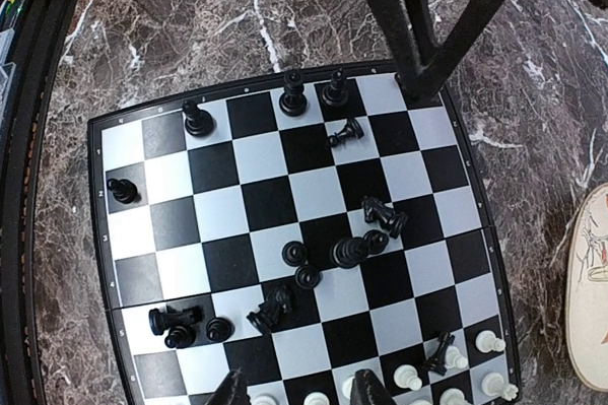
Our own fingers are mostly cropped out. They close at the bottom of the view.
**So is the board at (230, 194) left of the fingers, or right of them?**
Left.

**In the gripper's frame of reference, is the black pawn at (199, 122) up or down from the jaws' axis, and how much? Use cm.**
Up 4.6 centimeters.

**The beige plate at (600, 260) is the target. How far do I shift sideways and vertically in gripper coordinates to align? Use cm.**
Right 27.5 centimeters, down 5.5 centimeters.

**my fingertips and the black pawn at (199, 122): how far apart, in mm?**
176 millimeters.

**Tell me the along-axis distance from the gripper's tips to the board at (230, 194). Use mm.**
141 millimeters.

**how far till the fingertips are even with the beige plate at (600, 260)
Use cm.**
13.0 centimeters.

